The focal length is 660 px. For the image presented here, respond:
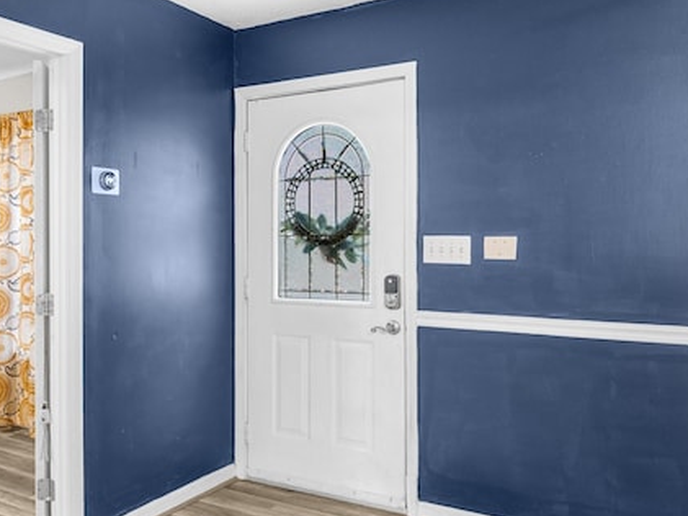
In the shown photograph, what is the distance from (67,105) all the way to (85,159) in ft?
0.77

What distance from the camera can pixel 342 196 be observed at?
340 centimetres

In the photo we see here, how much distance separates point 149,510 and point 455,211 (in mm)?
2049

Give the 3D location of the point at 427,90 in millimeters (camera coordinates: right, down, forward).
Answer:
(397, -806, 3213)

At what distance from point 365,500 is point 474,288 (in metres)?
1.22

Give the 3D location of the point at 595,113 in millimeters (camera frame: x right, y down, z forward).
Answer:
(1062, -613, 2886)

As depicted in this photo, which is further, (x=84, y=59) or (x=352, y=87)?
(x=352, y=87)

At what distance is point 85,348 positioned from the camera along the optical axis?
2.79 m

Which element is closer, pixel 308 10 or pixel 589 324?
pixel 589 324

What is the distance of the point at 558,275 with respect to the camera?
295 centimetres

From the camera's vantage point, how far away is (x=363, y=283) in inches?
132

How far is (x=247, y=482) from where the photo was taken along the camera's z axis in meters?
3.64

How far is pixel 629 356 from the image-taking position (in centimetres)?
282

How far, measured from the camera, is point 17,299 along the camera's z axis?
4512mm

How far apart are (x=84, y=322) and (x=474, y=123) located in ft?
6.50

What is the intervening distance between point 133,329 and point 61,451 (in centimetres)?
63

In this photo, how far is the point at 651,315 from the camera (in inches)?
110

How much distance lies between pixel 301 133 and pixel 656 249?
178cm

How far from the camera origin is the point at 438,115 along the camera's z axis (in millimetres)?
3188

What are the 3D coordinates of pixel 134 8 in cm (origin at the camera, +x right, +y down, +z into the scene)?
(-98, -117, 303)

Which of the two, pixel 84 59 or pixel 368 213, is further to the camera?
pixel 368 213
